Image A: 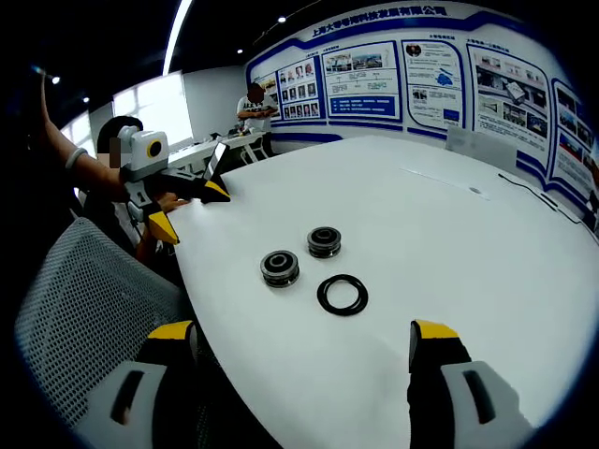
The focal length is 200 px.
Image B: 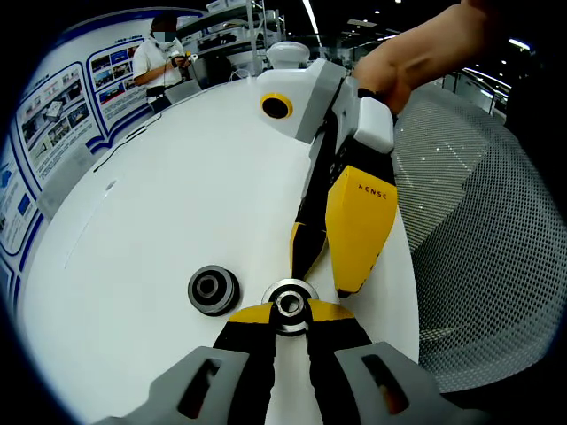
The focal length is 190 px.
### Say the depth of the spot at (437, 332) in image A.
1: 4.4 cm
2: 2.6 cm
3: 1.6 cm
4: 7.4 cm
4

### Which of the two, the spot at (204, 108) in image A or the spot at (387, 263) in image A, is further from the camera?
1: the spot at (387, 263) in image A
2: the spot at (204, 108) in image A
2

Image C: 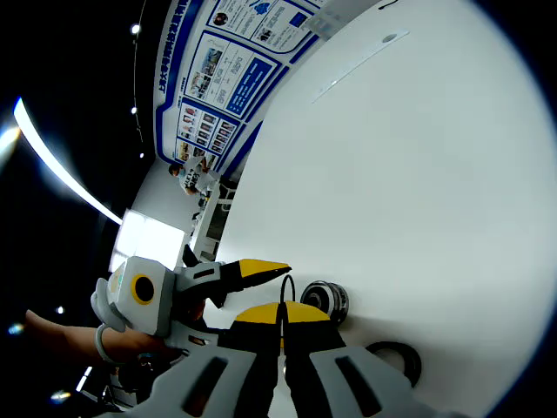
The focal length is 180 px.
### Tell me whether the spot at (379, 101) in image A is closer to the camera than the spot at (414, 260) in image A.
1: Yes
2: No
2

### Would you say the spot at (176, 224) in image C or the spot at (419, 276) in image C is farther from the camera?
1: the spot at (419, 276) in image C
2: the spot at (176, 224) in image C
2

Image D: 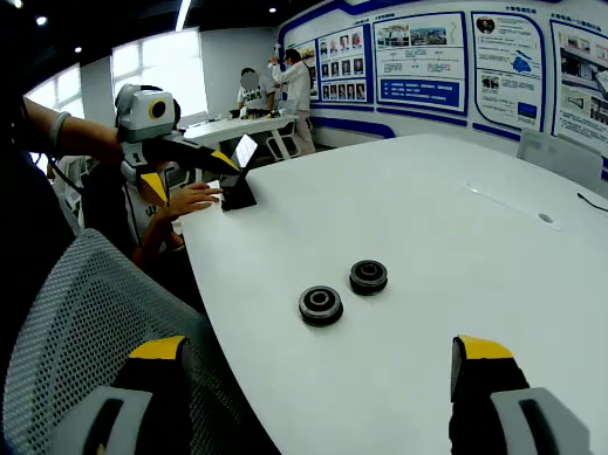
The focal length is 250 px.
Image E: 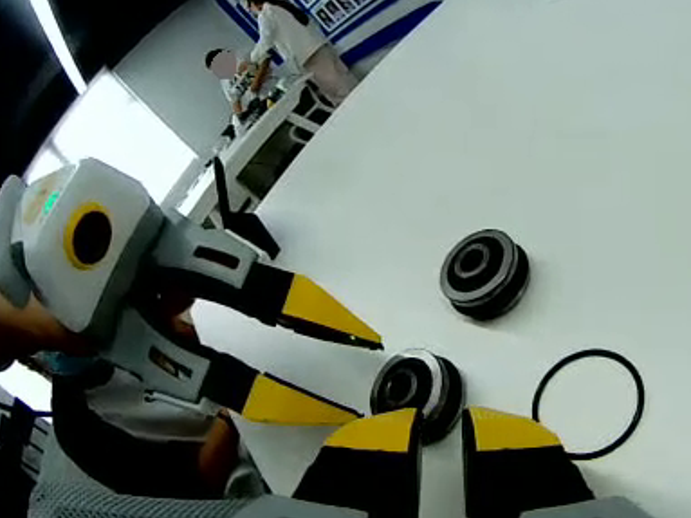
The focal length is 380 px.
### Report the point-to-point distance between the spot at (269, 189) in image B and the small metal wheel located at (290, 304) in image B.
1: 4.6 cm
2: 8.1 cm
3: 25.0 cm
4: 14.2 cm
4

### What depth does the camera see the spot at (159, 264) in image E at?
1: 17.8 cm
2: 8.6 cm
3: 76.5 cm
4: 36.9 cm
1

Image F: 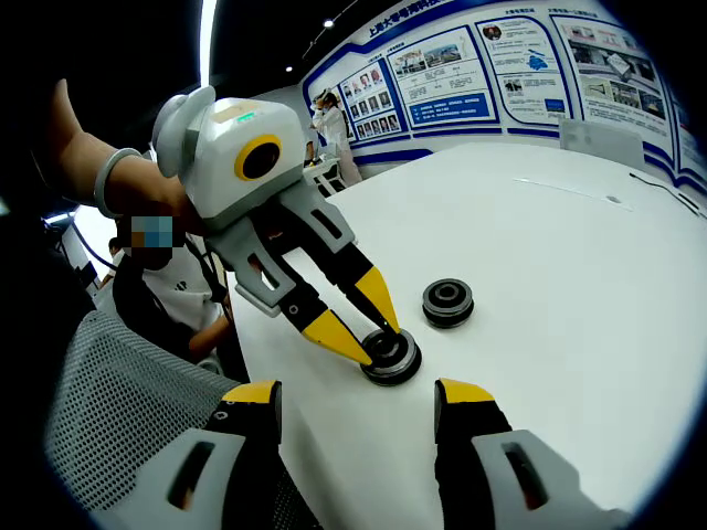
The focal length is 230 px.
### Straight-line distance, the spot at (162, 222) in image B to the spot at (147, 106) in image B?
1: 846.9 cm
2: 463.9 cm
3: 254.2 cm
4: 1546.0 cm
3

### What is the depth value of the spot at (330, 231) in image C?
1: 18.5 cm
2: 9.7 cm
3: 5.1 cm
1

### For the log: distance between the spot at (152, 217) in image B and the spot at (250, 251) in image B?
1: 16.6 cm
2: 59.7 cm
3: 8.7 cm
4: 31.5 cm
1

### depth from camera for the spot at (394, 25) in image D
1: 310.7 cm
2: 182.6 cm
2

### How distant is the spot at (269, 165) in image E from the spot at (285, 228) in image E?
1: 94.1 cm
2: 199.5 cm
2

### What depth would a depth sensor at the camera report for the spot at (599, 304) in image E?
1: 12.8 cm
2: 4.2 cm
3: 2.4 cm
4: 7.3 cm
1

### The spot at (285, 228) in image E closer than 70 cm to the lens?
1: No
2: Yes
2

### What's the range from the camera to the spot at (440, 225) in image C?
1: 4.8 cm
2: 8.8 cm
2

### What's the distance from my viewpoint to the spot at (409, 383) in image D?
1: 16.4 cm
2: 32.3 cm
1

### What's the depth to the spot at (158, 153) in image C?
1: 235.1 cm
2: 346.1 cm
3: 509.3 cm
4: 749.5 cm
2

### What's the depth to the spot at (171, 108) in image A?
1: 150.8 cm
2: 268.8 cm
2

